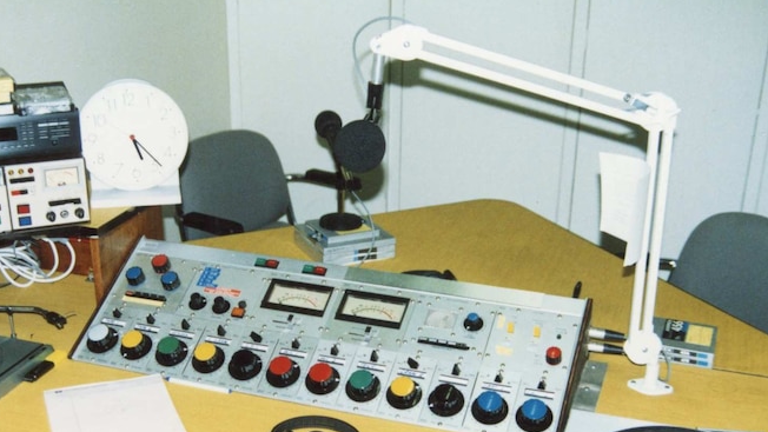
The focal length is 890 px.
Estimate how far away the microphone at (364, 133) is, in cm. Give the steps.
Opposite edges: (384, 56), (335, 159)
Physical size across the view ~ 24.0 cm
Size in pixels = sqrt((384 - 335)**2 + (159 - 56)**2) = 114 px
Depth = focal length * physical size / size in pixels = 890 * 24.0 / 114 = 187.4 cm
